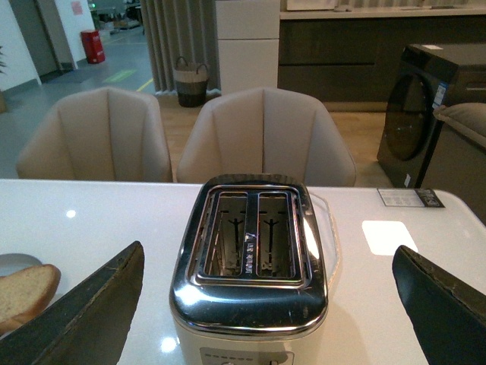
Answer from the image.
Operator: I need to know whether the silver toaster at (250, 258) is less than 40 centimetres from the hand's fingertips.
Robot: Yes
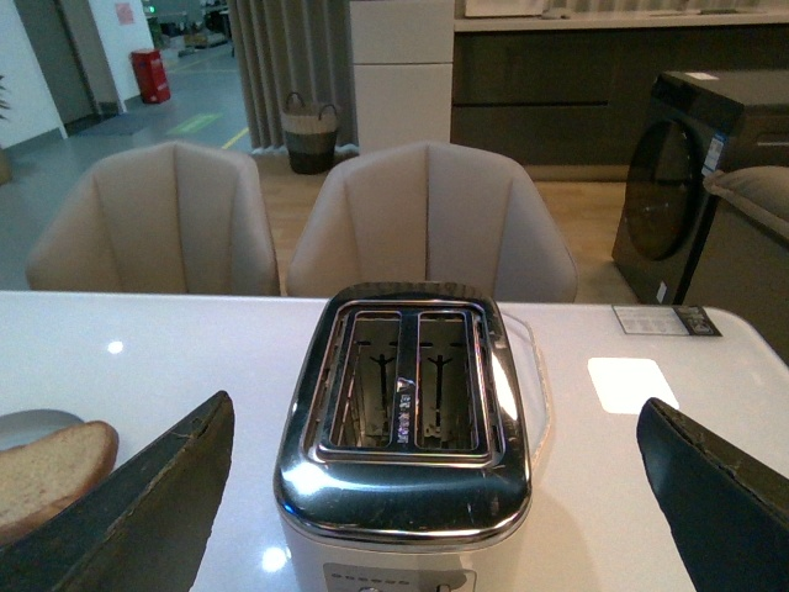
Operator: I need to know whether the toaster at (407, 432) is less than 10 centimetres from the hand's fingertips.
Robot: No
